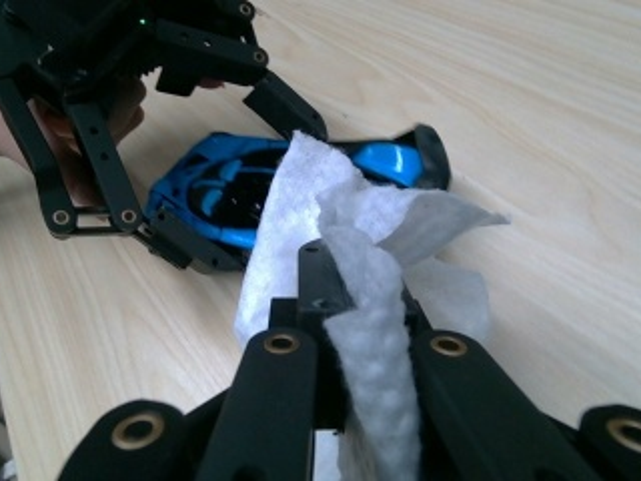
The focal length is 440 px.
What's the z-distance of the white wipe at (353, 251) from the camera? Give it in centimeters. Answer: 8.8
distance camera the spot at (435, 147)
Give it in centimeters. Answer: 17.5
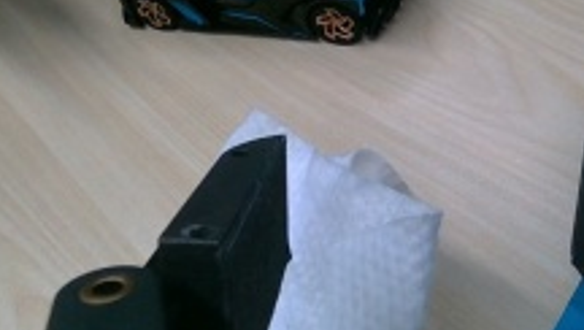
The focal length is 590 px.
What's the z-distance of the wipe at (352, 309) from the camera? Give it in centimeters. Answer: 13.6
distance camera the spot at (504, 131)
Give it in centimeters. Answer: 19.8
